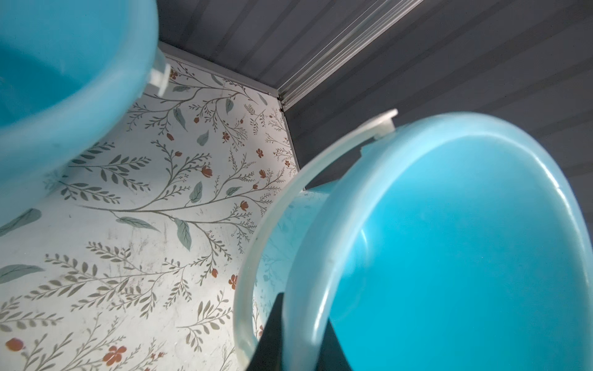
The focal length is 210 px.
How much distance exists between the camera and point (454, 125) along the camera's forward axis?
0.239 feet

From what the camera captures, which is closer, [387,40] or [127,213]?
[127,213]

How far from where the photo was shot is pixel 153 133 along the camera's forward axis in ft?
0.863

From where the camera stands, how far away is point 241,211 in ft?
1.070

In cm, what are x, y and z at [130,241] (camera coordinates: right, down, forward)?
(-17.3, 5.5, 21.6)

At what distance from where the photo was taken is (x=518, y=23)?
28.6 cm

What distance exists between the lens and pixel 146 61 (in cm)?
9.5

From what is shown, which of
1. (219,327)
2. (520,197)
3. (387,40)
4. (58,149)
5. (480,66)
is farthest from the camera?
(387,40)

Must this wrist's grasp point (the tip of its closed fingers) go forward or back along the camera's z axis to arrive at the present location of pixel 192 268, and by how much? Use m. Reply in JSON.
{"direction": "forward", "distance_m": 0.158}

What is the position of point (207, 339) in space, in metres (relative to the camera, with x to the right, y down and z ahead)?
(-0.104, 0.168, 0.242)

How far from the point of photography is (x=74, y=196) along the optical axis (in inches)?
7.69

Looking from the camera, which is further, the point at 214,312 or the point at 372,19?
the point at 372,19

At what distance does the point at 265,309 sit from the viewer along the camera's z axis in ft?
0.896

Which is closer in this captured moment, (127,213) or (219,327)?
(127,213)

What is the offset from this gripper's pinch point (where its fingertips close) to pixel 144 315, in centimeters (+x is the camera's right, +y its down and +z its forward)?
(-15.2, 7.1, 11.3)

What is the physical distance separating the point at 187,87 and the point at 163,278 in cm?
25.4

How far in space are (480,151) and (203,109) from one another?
343 mm

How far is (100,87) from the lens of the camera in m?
0.077

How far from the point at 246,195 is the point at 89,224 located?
0.611 ft

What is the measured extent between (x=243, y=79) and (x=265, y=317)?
1.312 feet

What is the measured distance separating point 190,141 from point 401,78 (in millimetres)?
378

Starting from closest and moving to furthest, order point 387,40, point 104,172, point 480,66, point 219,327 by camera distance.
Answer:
point 104,172 → point 219,327 → point 480,66 → point 387,40

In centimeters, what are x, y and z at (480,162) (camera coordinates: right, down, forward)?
(8.2, -1.0, 9.2)

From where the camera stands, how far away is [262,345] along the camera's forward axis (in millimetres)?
67

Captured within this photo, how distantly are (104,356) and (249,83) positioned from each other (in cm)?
42.7

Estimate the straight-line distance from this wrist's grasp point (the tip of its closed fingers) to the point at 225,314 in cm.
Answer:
21.9

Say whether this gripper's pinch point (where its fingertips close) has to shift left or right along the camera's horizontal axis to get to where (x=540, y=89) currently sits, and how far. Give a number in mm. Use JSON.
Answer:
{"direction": "right", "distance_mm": 328}
